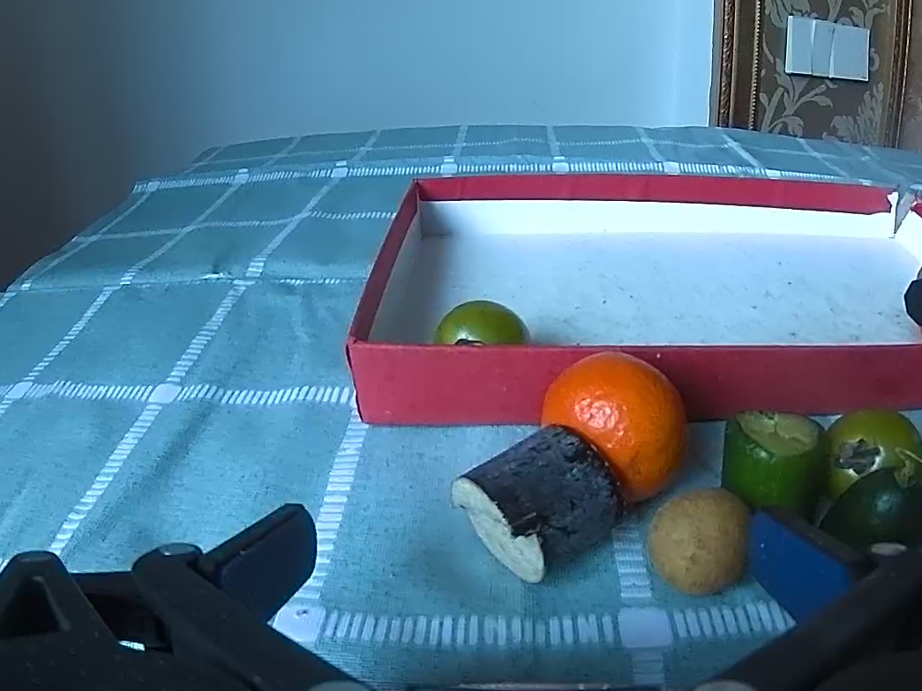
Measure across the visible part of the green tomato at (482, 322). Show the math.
Physical size: about 3.0 cm
Endpoints: (439, 322), (522, 322)
Size in pixels = 522 - 439 = 83 px
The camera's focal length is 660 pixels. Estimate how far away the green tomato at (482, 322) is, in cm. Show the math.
Distance = focal length * physical size / size in pixels = 660 * 3.0 / 83 = 23.9 cm
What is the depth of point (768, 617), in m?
0.158
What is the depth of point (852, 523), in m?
0.154
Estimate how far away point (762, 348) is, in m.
0.210
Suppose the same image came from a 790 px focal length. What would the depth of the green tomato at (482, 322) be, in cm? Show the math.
Distance = focal length * physical size / size in pixels = 790 * 3.0 / 83 = 28.6 cm
